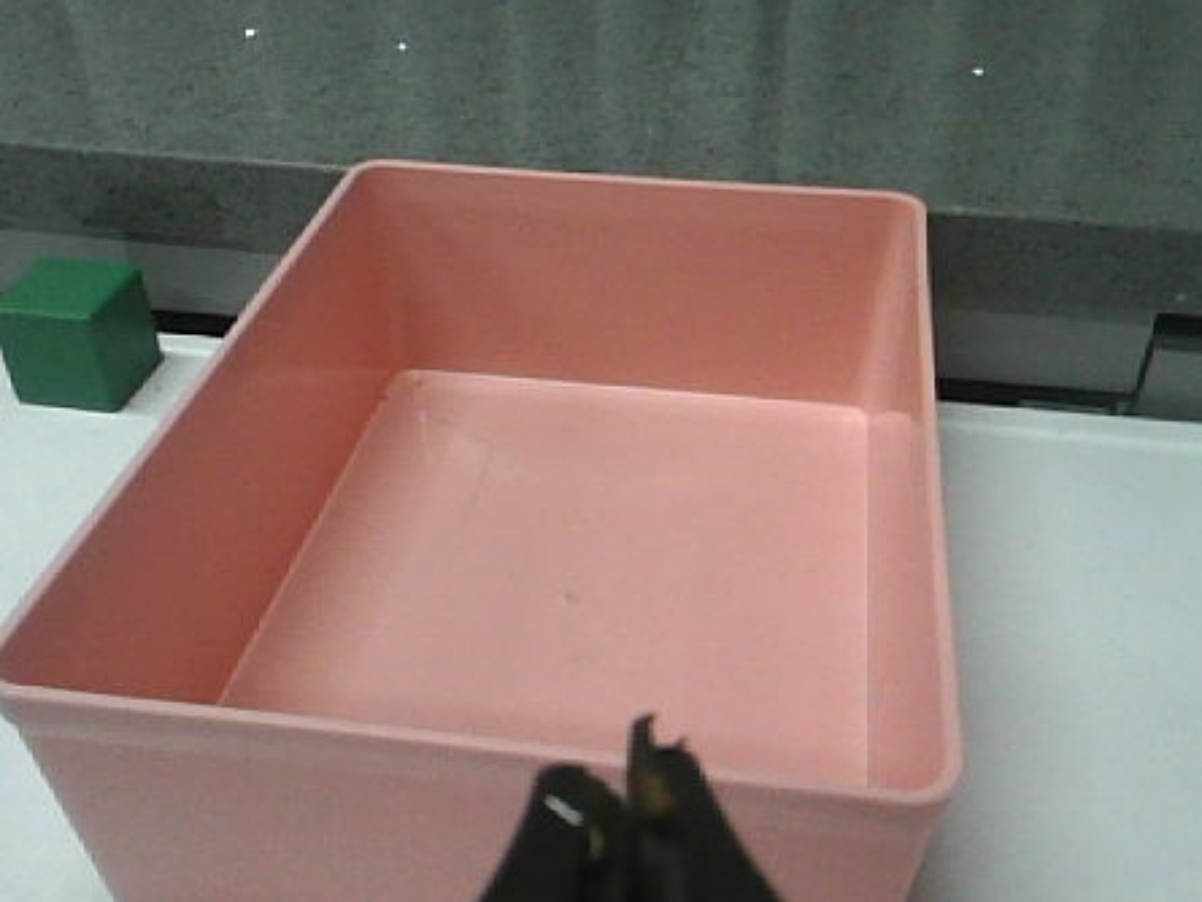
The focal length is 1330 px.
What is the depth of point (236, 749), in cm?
32.6
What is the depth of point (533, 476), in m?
0.555
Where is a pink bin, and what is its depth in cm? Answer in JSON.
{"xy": [546, 460], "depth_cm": 56.4}
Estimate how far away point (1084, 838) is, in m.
0.414
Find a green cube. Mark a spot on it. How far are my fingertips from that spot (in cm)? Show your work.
Where the fingertips would meet: at (630, 863), depth ≈ 11.7 cm
Green cube: at (74, 325), depth ≈ 57.2 cm
Forward = object depth - fingertip depth = 57.2 - 11.7 = 45.5 cm
Right of the fingertips ≈ -22.6 cm
Down from the fingertips ≈ -10.6 cm
Straight-line distance = √(forward² + right² + down²) = √(45.5² + (-22.6)² + (-10.6)²) = 51.9 cm
